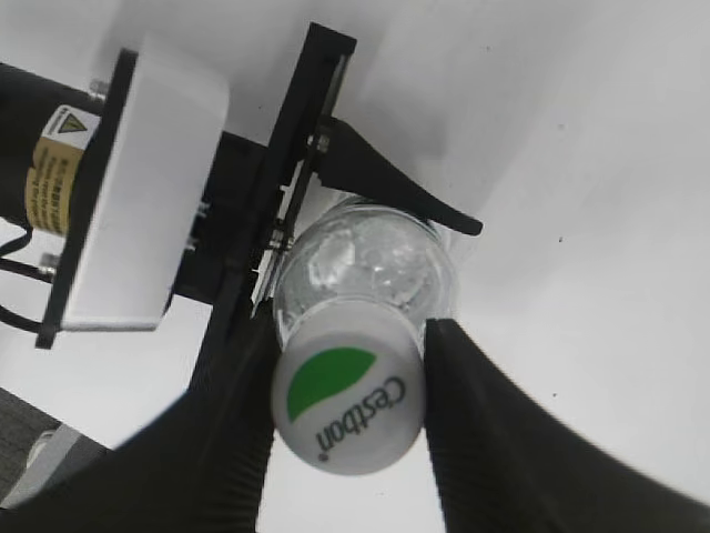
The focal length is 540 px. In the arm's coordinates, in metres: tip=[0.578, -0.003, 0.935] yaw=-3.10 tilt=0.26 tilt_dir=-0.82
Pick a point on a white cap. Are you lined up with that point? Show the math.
White cap: at (345, 400)
Going straight down, the gripper lands at: (352, 360)
Error right in the picture ~ 0.001 m
Error up in the picture ~ 0.000 m
Picture right, in the arm's axes = (cos(yaw), sin(yaw)) = (cos(-3.10), sin(-3.10)) = (-0.999, -0.042)
Picture up, in the arm's axes = (-sin(yaw), cos(yaw)) = (0.042, -0.999)
Move = error right * picture right + error up * picture up = 0.001 * (-0.999, -0.042) + 0.000 * (0.042, -0.999) = (-0.001, 0.000) m
Target = tip + move = (0.578, -0.003) + (-0.001, 0.000) = (0.577, -0.003) m
Distance to move = sqrt((-0.001)**2 + 0.000**2) = 0.001 m
Lined up (within 0.02 m)? 0.001 < 0.02, so yes
